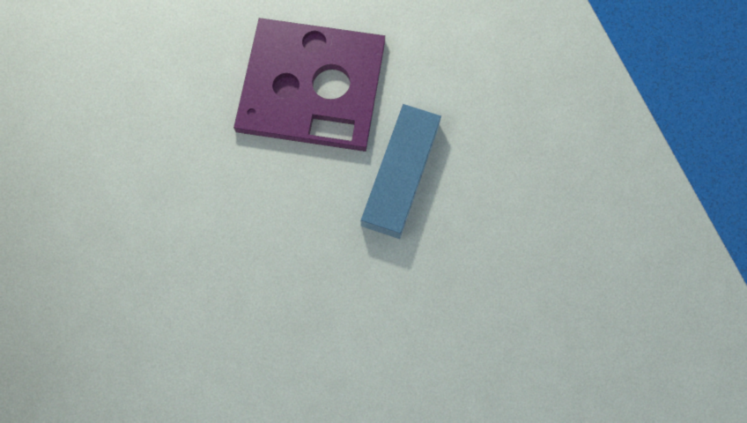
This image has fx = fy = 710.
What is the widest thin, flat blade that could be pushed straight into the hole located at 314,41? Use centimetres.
about 2.8 centimeters

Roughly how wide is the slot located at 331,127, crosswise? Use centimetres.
about 2.5 centimeters

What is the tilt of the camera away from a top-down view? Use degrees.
about 16°

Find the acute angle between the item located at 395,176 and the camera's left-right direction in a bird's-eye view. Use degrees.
about 71°

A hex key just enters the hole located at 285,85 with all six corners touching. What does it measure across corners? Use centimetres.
about 3.1 centimeters

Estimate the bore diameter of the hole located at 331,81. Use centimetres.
about 4.4 centimeters

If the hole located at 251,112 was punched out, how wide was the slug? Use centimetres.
about 1.0 centimeters

